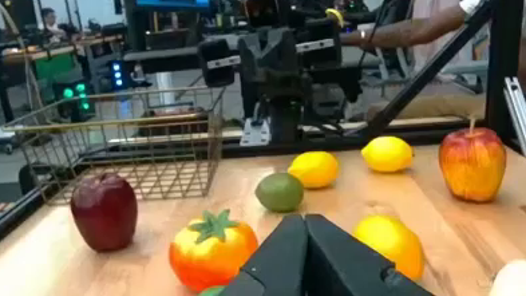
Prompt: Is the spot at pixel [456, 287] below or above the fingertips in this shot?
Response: below

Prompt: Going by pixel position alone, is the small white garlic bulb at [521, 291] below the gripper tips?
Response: yes

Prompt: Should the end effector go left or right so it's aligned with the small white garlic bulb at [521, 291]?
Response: right

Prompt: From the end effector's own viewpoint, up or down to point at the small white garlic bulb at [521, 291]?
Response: down

